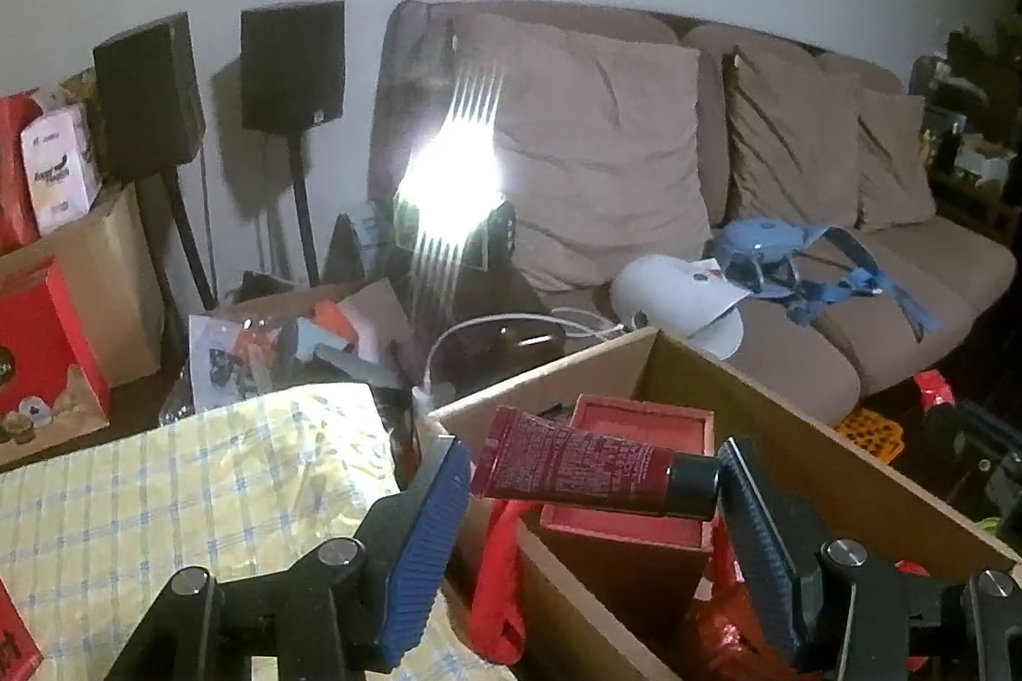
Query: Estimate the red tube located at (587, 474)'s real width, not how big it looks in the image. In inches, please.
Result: In reality, the red tube located at (587, 474) is 0.7 in wide.
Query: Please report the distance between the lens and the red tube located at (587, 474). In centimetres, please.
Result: The red tube located at (587, 474) appears at a camera distance of 11.0 cm.
